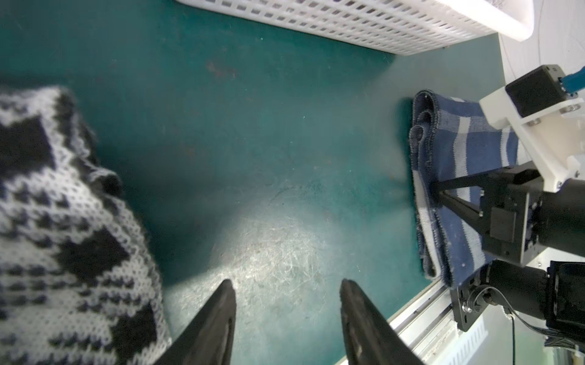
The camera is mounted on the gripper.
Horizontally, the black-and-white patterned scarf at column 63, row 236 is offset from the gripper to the left.
